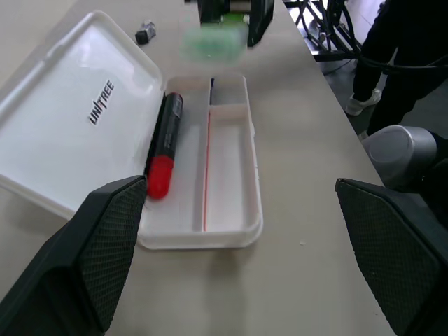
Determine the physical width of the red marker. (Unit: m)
0.015
